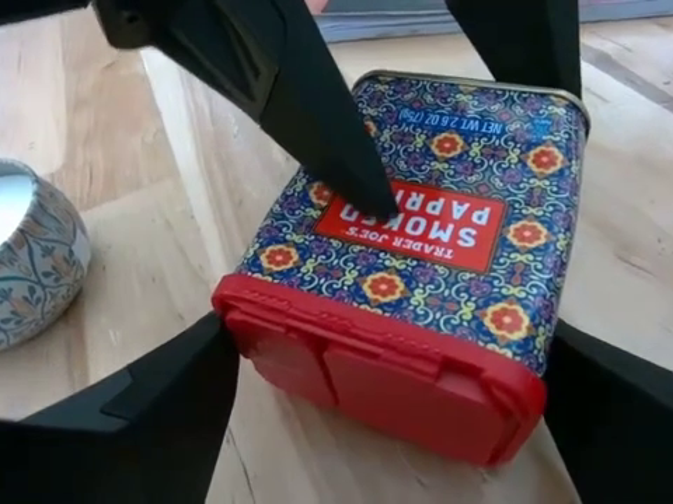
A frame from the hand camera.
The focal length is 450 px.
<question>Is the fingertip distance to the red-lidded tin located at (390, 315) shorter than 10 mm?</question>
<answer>no</answer>
